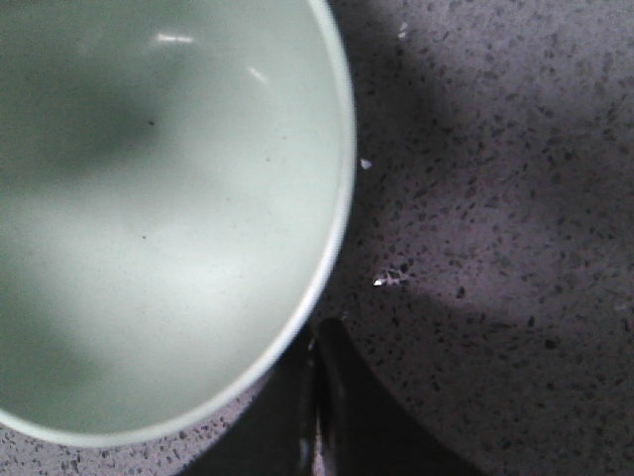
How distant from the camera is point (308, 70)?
0.120 meters

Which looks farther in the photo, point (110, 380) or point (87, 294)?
point (87, 294)

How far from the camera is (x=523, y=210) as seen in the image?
138 mm

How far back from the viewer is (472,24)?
142mm

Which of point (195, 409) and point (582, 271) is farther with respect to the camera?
point (582, 271)

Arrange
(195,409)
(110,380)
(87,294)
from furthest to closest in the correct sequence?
(87,294), (110,380), (195,409)

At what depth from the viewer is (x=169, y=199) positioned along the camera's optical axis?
0.507 feet

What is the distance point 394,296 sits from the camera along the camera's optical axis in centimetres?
14.7

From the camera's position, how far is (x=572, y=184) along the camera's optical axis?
0.134m

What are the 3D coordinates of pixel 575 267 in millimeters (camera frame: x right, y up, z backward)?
(71, -11, -134)

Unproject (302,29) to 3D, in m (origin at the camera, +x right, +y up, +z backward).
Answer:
(-0.003, 0.044, -0.110)

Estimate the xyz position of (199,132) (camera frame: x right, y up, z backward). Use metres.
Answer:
(-0.035, 0.029, -0.152)

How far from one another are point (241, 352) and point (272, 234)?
3.8 centimetres

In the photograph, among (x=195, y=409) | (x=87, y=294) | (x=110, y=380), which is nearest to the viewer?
(x=195, y=409)

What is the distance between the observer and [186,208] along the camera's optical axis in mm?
154

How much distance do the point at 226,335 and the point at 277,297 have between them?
0.017 metres

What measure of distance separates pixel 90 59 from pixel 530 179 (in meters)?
0.134

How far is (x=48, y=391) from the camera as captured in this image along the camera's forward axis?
0.393ft

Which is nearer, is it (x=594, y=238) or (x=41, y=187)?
(x=594, y=238)

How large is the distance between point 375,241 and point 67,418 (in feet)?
0.302

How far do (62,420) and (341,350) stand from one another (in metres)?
0.066

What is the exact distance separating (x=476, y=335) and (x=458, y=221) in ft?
0.108

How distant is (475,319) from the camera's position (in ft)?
0.462
